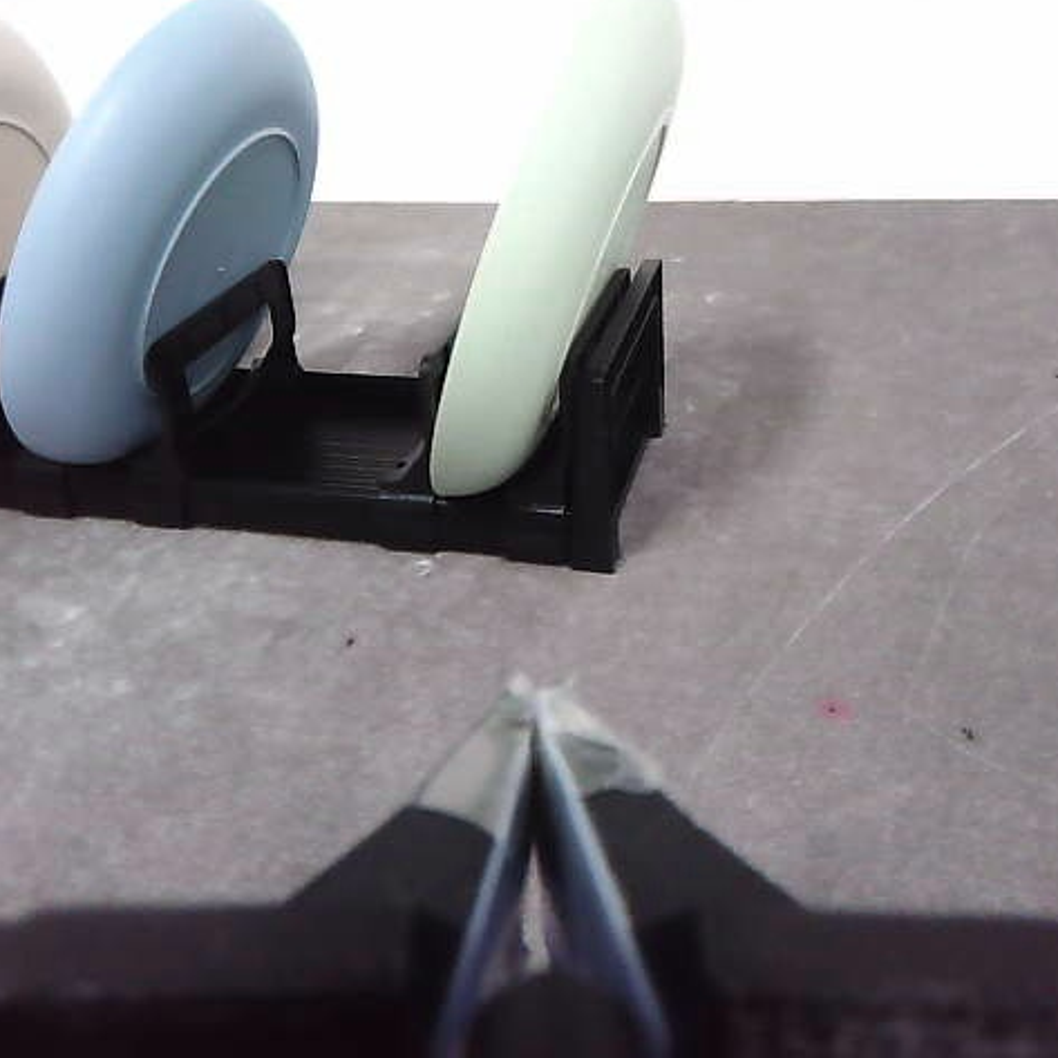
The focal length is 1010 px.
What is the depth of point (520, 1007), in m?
0.21
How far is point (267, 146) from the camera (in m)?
0.39
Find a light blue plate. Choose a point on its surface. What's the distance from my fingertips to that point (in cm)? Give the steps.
Where the fingertips would meet: pixel (535, 713), depth ~ 13.4 cm
Light blue plate: pixel (177, 186), depth ~ 33.8 cm
Forward = object depth - fingertip depth = 33.8 - 13.4 = 20.4 cm
Right of the fingertips ~ -11.9 cm
Down from the fingertips ~ -13.7 cm
Straight-line distance = sqrt(forward**2 + right**2 + down**2) = sqrt(20.4**2 + (-11.9)**2 + (-13.7)**2) = 27.3 cm
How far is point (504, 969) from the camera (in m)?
0.10
